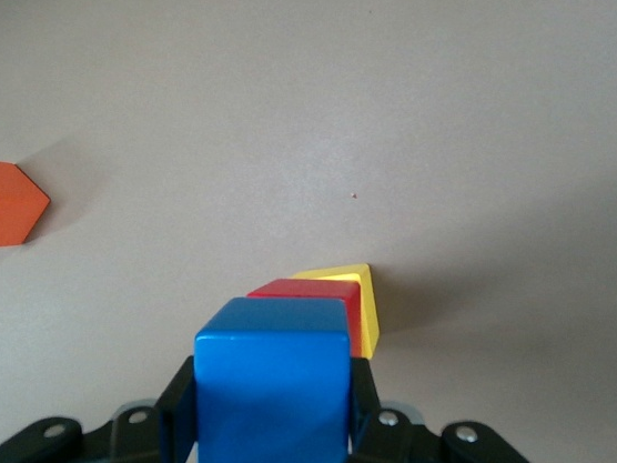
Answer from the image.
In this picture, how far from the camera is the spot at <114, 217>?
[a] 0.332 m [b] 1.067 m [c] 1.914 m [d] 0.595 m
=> [a]
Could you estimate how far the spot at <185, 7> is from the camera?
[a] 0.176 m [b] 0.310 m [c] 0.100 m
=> [b]
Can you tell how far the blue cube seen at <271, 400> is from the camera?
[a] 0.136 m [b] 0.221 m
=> [a]
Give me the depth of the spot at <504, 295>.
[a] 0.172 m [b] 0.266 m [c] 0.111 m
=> [b]
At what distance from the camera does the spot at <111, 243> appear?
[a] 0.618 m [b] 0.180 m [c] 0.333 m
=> [c]
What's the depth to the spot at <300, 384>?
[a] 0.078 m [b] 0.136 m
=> [b]
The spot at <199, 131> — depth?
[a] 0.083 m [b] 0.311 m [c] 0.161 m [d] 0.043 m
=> [b]
